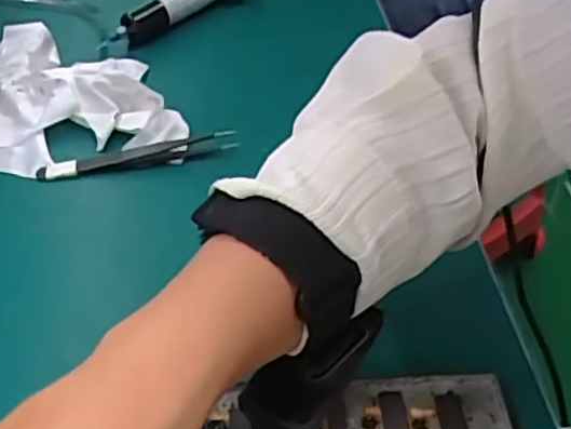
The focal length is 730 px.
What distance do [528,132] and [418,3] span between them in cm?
60.4

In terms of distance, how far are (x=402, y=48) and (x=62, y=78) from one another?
28.9cm

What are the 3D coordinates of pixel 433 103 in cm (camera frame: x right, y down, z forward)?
(5.4, -4.1, 27.8)

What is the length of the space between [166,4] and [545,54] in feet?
1.17

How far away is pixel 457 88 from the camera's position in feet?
0.95

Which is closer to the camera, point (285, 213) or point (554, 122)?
point (285, 213)

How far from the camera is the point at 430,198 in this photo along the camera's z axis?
0.28 m

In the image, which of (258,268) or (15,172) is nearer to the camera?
(258,268)

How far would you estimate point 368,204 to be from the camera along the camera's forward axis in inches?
10.54

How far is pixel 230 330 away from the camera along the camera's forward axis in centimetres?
23.4

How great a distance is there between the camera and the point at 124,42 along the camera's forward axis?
1.842ft

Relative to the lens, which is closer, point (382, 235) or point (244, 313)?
point (244, 313)

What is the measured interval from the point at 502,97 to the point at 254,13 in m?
0.38

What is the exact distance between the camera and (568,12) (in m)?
0.27

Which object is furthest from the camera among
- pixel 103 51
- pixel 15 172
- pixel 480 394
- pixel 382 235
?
pixel 103 51

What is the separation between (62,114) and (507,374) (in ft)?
1.06

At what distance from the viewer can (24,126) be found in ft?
1.60

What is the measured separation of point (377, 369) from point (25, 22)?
42.2 cm

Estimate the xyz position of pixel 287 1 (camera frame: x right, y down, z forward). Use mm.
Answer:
(1, -187, 648)

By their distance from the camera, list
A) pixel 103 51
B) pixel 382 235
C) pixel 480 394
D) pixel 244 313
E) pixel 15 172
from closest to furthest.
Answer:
pixel 244 313 < pixel 382 235 < pixel 480 394 < pixel 15 172 < pixel 103 51

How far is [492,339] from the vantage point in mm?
359

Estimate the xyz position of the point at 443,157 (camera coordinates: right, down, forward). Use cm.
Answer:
(5.9, -2.1, 27.9)

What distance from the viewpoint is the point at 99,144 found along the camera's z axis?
1.556 ft
